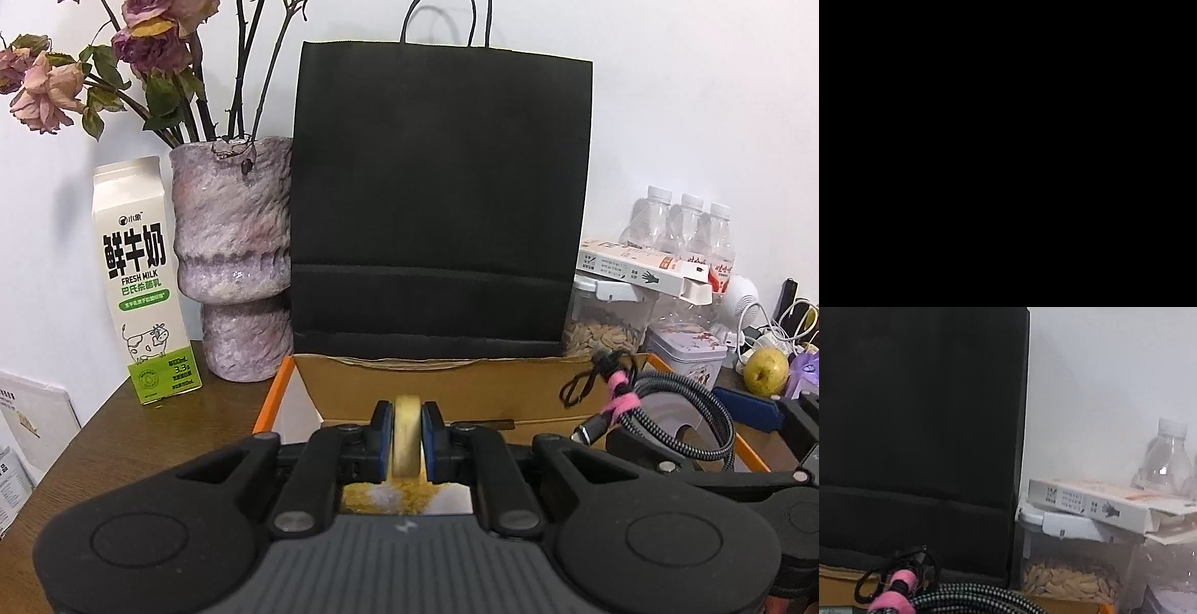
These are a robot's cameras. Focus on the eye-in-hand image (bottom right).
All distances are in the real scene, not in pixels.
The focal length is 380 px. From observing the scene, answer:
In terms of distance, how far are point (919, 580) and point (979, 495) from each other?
0.169 meters

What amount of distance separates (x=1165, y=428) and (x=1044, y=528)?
7.27 inches

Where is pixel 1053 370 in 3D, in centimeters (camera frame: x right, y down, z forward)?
(5.2, -10.3, 42.4)

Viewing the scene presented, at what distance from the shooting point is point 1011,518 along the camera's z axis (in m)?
0.317

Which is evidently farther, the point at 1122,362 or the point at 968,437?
the point at 1122,362

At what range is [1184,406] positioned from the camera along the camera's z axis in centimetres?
40.9

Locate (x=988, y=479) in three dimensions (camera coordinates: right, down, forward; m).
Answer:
(-0.016, 0.016, 0.317)

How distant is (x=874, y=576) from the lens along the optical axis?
11.01 inches

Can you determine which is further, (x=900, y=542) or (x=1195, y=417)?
(x=1195, y=417)

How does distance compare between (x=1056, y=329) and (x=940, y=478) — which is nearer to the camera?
(x=940, y=478)

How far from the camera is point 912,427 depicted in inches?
12.86

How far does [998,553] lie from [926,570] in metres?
0.163

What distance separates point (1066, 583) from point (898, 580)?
21.3 cm

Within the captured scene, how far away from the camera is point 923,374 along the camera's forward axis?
32.2cm

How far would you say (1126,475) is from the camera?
1.389 feet

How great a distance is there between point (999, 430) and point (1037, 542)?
10.3 cm

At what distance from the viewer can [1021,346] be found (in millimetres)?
300

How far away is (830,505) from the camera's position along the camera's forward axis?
34.0 centimetres

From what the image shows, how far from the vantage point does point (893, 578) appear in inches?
5.88

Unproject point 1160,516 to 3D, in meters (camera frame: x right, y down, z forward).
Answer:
(0.117, 0.038, 0.270)

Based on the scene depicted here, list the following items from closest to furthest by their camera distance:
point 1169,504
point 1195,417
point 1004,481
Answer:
point 1169,504 < point 1004,481 < point 1195,417

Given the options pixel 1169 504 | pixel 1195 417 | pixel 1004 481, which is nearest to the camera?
pixel 1169 504

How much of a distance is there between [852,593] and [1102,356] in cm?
35.7
